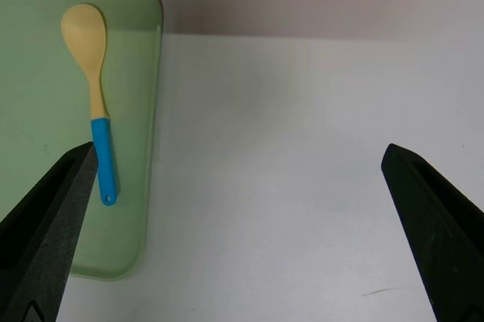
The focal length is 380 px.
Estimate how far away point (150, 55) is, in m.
0.334
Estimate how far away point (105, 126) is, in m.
0.330
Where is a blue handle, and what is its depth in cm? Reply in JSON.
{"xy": [99, 123], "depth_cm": 32.8}
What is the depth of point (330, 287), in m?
0.309
